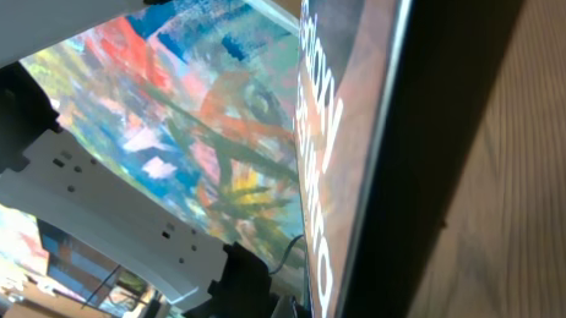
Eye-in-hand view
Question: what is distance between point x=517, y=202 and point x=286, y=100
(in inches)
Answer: approximately 27.7 in

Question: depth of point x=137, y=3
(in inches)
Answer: approximately 7.8 in

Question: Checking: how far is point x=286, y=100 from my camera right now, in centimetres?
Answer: approximately 97.6 cm

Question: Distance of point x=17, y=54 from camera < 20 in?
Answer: yep

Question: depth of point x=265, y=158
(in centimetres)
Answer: approximately 117.0 cm

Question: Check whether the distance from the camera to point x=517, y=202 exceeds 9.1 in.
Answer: yep

